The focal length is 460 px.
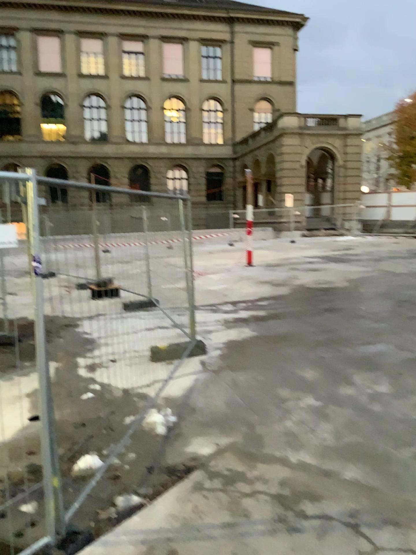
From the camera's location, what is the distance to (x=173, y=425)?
3.96 metres

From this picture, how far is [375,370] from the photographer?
4.89m

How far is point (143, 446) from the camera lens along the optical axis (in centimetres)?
360

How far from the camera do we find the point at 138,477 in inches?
123

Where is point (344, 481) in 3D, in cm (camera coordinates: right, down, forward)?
(88, 134, 294)

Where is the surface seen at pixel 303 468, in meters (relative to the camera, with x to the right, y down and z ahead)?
(0.65, 1.33, 3.12)

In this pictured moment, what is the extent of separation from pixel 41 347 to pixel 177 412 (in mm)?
2263

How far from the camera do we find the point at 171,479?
10.1 feet

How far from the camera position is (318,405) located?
414cm

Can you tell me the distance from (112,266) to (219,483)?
5.21 feet

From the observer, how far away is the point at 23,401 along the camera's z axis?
4715mm

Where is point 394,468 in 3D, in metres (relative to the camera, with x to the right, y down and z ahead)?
(1.26, 1.32, 3.09)

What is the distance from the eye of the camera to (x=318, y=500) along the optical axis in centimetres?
273

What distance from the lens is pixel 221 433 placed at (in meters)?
3.74
